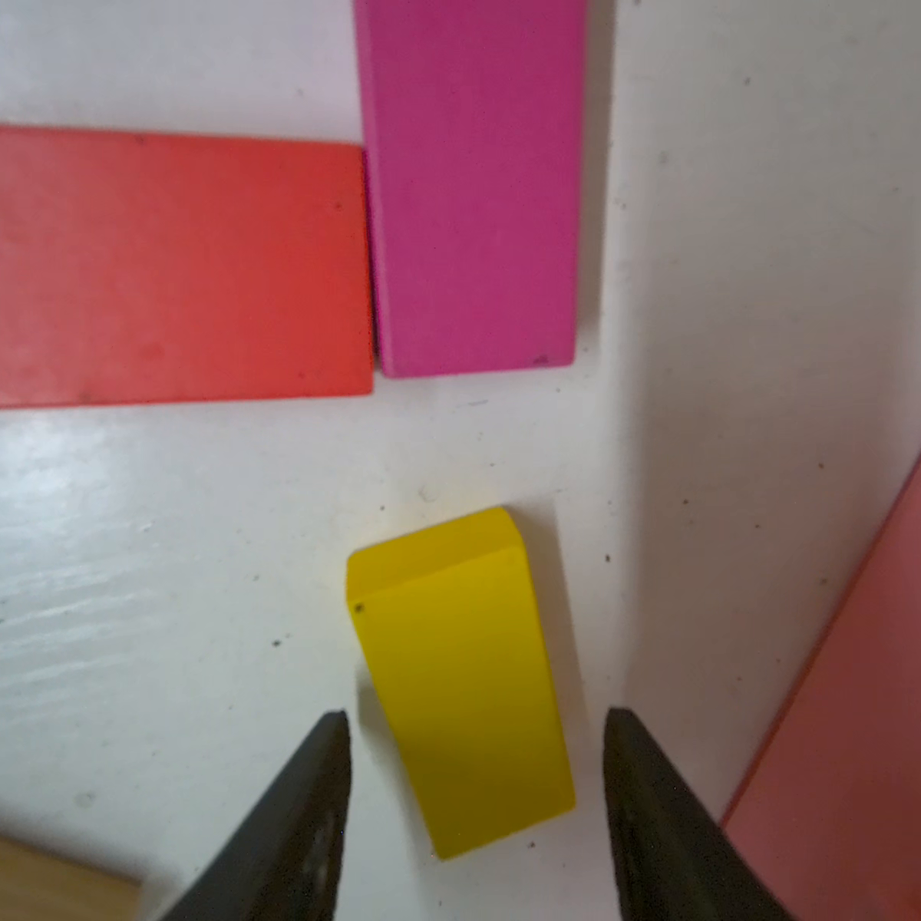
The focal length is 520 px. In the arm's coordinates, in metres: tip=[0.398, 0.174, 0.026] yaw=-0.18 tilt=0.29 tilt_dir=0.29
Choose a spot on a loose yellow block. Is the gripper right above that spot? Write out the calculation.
Loose yellow block: pixel (465, 678)
Going straight down, the gripper lands at: (470, 748)
Gap right in the image ≈ -0.002 m
Gap up in the image ≈ 0.015 m
Image right, in the arm's axes = (cos(yaw), sin(yaw)) = (cos(-0.18), sin(-0.18)) = (0.984, -0.179)
Image up, in the arm's axes = (-sin(yaw), cos(yaw)) = (0.179, 0.984)
Move = gap right × image right + gap up × image up = -0.002 × (0.984, -0.179) + 0.015 × (0.179, 0.984) = (0.001, 0.015) m
Target = tip + move = (0.398, 0.174) + (0.001, 0.015) = (0.399, 0.189) m
Distance to move = √(0.001² + 0.015²) = 0.015 m
Lined up (within 0.02 m)? 0.015 < 0.02, so yes
